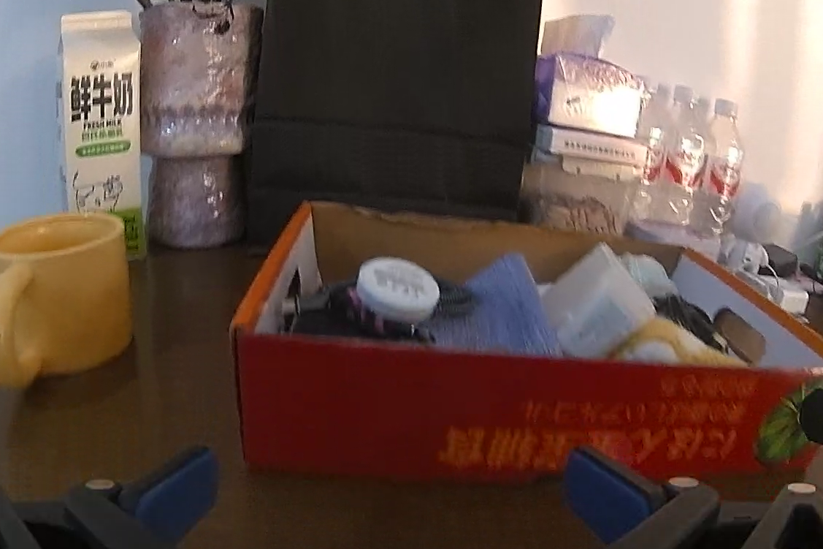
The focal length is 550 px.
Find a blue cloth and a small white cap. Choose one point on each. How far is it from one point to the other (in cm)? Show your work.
Blue cloth: pixel (507, 322), depth ≈ 30.6 cm
Small white cap: pixel (394, 289), depth ≈ 26.2 cm
Offset in the image plane ≈ 6.7 cm
Depth offset = 30.6 − 26.2 = 4.4 cm
Distance = √(offset in the image plane² + depth offset²) = √(6.7² + 4.4²) = 8.0 cm
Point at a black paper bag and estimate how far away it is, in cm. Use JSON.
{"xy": [398, 42], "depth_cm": 45.0}
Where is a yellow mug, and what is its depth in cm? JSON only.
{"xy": [53, 312], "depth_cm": 26.6}
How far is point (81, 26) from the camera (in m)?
0.378
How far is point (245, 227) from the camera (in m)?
0.545
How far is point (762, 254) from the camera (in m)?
0.615
